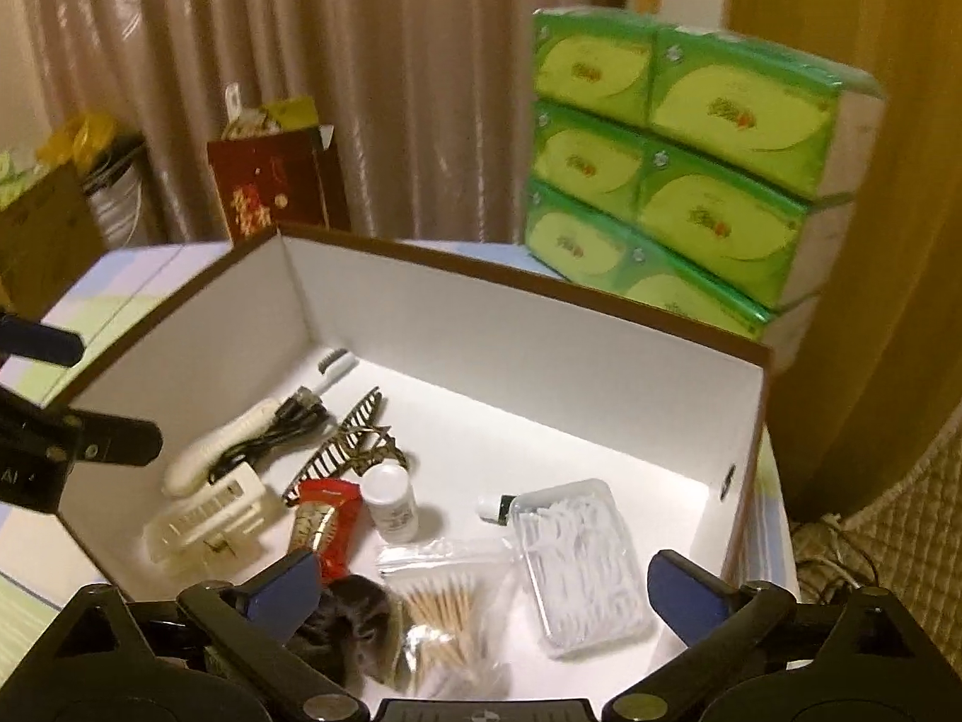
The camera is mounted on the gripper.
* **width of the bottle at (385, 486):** 1.0 inches.
